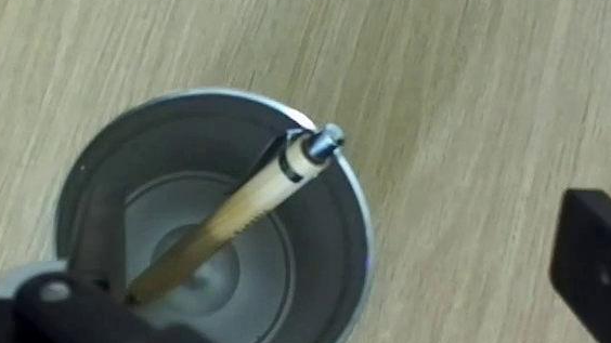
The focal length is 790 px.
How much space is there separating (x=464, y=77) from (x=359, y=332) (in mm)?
120

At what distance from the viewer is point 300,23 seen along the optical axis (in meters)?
0.350

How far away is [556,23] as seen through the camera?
37.2 cm

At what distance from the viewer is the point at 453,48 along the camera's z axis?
0.361m

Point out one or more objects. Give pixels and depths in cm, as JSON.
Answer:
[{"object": "pen", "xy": [231, 219], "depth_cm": 21.9}]

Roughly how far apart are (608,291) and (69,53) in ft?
0.801

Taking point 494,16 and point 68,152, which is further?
point 494,16

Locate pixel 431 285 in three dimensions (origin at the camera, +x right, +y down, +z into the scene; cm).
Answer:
(5.0, 4.6, 33.8)

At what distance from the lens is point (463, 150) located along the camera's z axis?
1.155 ft

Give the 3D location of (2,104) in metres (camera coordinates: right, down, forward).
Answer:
(-0.126, -0.028, 0.318)

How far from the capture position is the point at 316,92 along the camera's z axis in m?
0.345

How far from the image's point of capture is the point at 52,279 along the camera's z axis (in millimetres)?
114

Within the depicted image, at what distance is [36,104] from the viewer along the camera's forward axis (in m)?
0.321

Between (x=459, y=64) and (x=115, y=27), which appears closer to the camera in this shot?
(x=115, y=27)

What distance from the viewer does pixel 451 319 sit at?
0.337 m

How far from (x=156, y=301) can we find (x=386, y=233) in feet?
0.369
